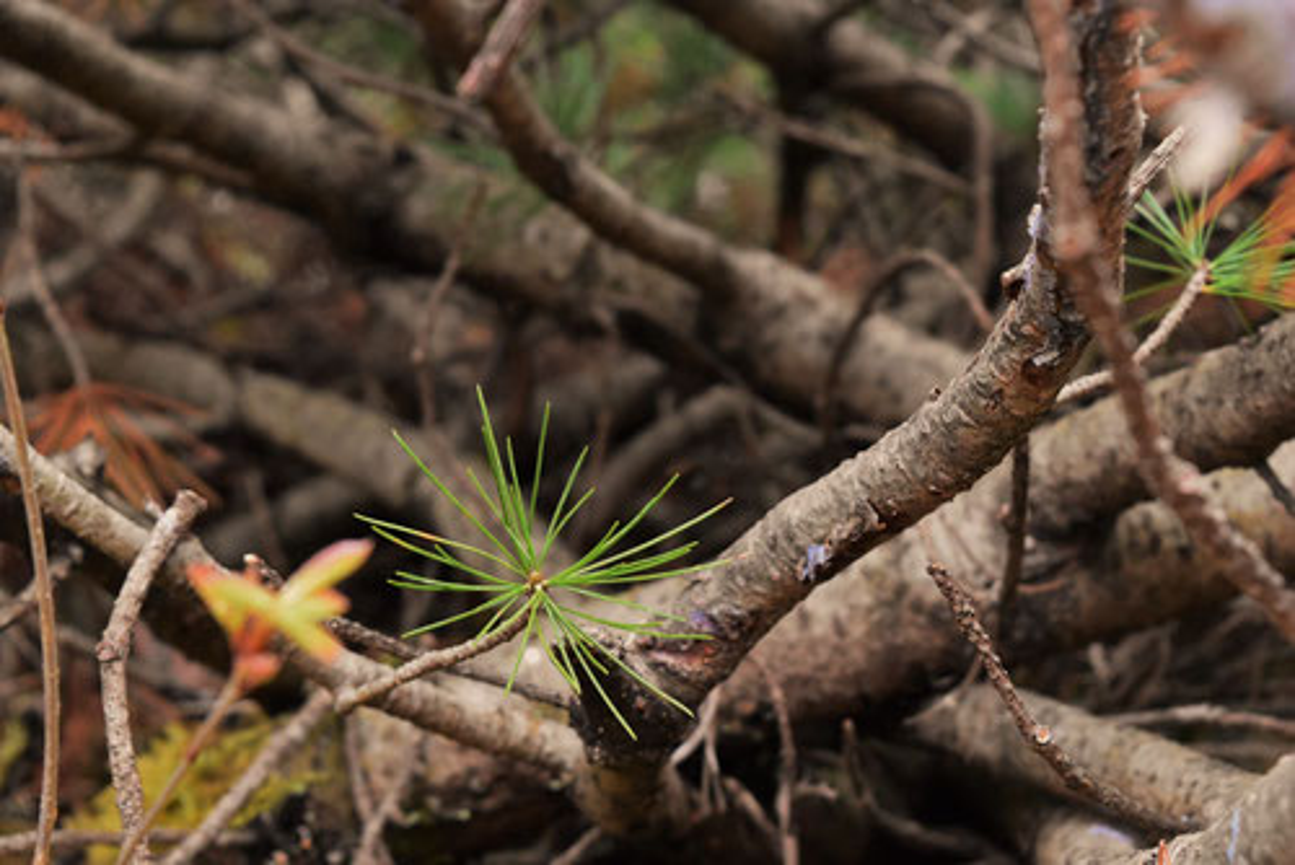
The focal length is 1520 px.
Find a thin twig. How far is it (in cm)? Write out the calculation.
Pixel: (1029, 723)
Edge pixels: (928, 565), (1174, 832)
Apparent size = √((1174 - 928)² + (832 - 565)²) = 363 px
Physical size ≈ 7.2 cm
Depth = focal length · physical size / apparent size = 1520 · 7.2 / 363 = 30.1 cm
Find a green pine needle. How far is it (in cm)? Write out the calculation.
Pixel: (529, 576)
Edge pixels: (394, 433), (708, 638)
Apparent size = √((708 - 394)² + (638 - 433)²) = 375 px
Physical size ≈ 7.8 cm
Depth = focal length · physical size / apparent size = 1520 · 7.8 / 375 = 31.6 cm
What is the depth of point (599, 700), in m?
0.340
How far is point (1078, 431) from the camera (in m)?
0.432
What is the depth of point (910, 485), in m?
0.308
